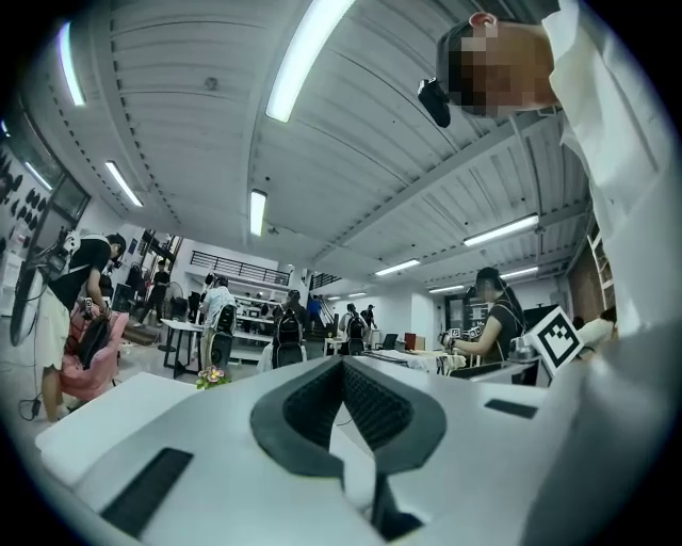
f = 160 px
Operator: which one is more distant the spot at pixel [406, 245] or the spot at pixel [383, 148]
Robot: spot at pixel [406, 245]
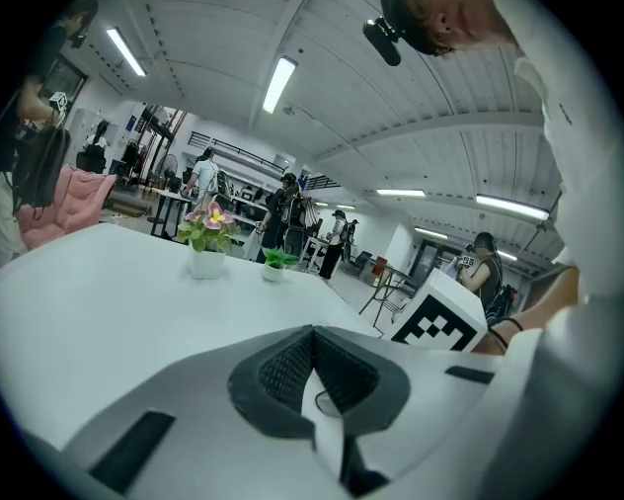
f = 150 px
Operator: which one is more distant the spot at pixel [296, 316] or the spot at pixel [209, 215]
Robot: spot at pixel [296, 316]
